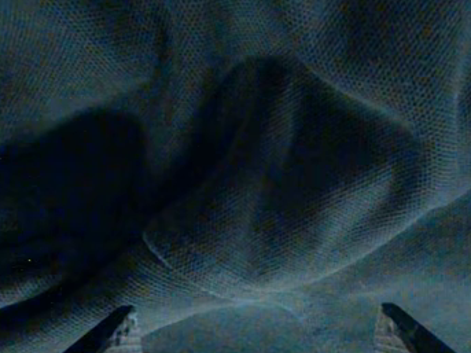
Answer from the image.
Q1. Teleop check — nudging the hand 2 inches forward, would it still be short of the black garment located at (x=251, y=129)? (Y/N)
A1. N

